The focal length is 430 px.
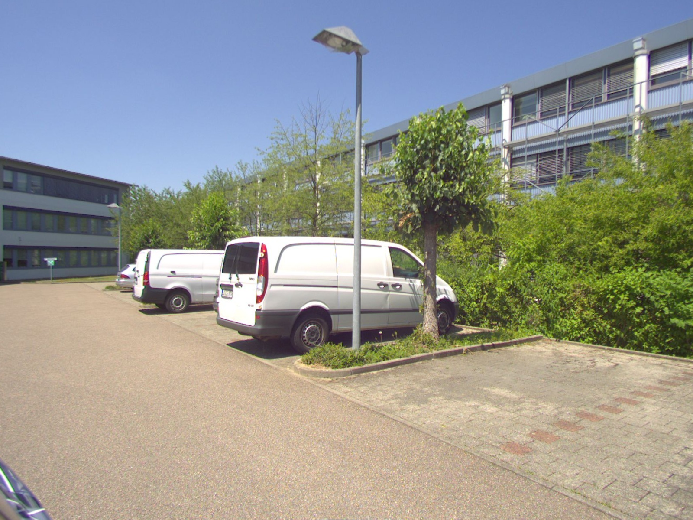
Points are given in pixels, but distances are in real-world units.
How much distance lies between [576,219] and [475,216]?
4075 millimetres

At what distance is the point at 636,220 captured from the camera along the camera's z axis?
7.85 m

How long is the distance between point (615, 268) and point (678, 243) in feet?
3.25

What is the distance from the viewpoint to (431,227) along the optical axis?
704 cm

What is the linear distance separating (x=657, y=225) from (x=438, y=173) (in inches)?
156

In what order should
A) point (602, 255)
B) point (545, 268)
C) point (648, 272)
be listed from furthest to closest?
point (545, 268), point (602, 255), point (648, 272)

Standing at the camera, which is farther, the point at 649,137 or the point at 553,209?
the point at 553,209

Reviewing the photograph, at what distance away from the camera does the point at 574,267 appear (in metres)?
10.3

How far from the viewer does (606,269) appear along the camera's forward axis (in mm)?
8891

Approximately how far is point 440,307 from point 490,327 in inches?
121

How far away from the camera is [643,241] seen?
25.2 feet

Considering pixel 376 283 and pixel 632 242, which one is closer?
pixel 376 283

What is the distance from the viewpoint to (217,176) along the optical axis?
3494 centimetres

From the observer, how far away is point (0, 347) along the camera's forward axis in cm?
780

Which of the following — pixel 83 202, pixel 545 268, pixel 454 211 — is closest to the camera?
pixel 454 211

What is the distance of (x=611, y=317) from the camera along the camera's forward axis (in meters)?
7.68

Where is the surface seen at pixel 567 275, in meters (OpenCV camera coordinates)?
(4.40, 0.31, 8.61)

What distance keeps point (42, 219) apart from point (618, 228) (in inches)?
1765

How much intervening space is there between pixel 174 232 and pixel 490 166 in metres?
32.7

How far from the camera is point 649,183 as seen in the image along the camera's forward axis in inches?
296

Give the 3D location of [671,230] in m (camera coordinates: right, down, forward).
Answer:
(5.53, -0.49, 7.38)

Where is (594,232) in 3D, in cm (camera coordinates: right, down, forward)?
(508, -54, 888)
